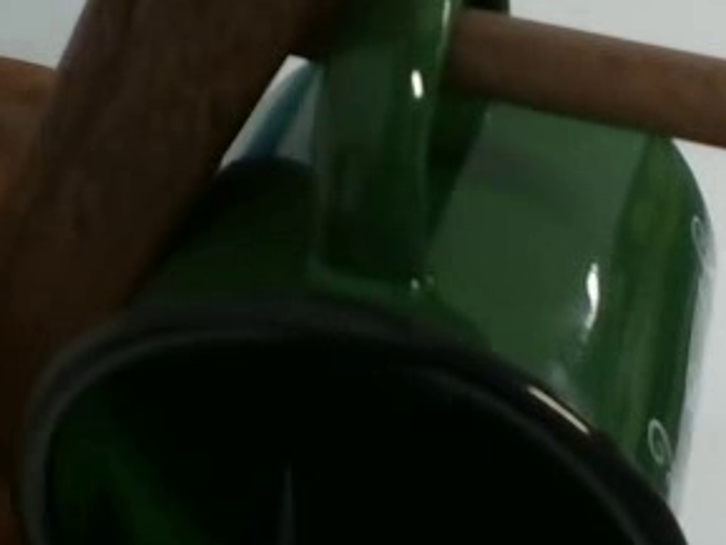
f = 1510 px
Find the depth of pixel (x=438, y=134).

Pixel (x=438, y=134) sits about 182 mm away.

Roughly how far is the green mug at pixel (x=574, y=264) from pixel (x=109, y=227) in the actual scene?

Around 62 mm, point to point.

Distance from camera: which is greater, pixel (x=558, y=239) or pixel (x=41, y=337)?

Pixel (x=41, y=337) is farther.

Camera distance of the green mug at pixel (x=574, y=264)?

Close to 192 mm.

